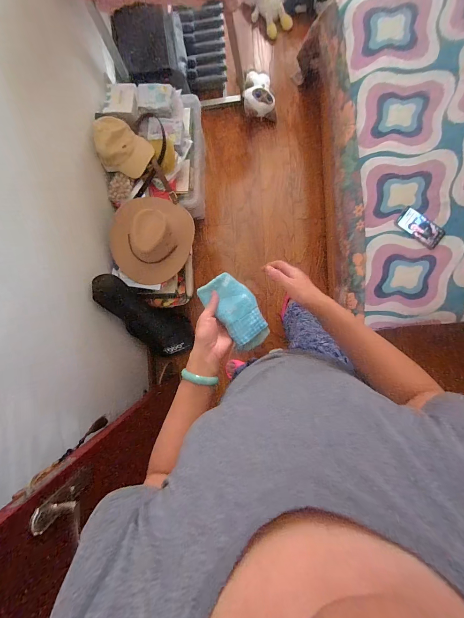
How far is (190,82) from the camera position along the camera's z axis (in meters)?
1.337

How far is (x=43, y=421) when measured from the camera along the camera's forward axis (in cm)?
74.9

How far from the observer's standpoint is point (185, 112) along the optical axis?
1.147 meters

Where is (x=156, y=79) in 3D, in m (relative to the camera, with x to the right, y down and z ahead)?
(-0.350, -1.063, 1.241)

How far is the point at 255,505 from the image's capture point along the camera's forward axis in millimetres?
210

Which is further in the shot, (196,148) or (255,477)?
(196,148)

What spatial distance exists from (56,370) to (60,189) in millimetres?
575

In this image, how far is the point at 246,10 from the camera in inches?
53.61

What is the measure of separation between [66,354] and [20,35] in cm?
89.1

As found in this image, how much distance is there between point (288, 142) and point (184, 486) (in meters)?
1.609

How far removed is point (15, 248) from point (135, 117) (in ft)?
2.467

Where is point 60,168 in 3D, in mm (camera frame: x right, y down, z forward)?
(-554, -455, 868)

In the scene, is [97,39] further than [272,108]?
No

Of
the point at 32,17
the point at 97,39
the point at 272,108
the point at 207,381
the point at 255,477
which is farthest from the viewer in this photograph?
the point at 272,108

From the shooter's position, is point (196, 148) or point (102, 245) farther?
point (196, 148)

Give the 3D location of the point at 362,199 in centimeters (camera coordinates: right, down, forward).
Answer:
(46.0, -38.6, 94.2)

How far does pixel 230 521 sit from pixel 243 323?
346 millimetres

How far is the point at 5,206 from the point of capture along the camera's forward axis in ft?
2.213

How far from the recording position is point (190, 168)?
1.156 metres

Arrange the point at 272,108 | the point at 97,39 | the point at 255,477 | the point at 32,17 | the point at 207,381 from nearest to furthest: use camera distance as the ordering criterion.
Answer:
the point at 255,477, the point at 207,381, the point at 32,17, the point at 97,39, the point at 272,108

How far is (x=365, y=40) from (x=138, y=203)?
3.129 ft

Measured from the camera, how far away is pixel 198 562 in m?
0.188

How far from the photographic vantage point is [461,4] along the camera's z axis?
0.898m
